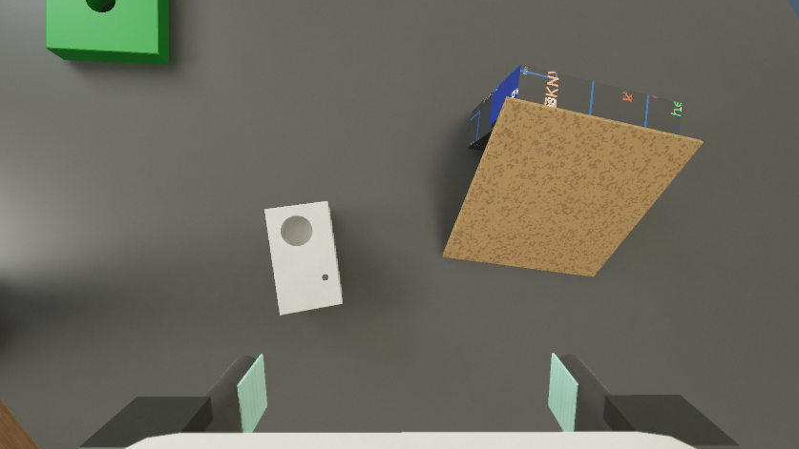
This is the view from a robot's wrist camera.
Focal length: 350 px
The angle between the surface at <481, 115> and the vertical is 0 deg.
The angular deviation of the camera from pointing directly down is 10 deg.
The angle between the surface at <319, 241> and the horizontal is 0 deg.
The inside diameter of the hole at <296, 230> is 19 millimetres.
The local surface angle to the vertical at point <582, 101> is 90 deg.
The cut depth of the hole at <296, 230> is 11 millimetres.
